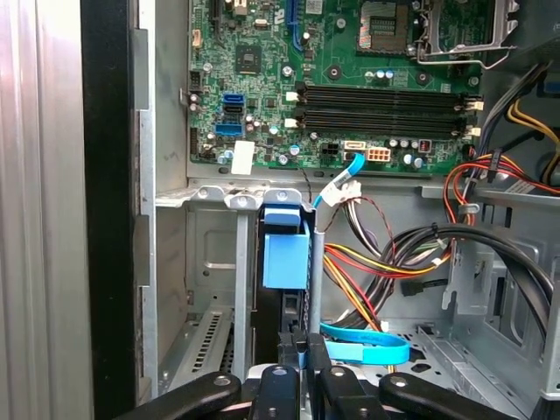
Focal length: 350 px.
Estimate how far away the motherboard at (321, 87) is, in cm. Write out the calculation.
True size ≈ 24.4 cm
Opposite edges: (188, 87), (478, 87)
Size in pixels = 478 - 188 = 290 px
Depth = focal length × true size / size in pixels = 350 × 24.4 / 290 = 29.4 cm
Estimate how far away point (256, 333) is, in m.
0.17
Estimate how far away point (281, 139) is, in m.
0.29
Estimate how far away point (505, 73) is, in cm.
30.0
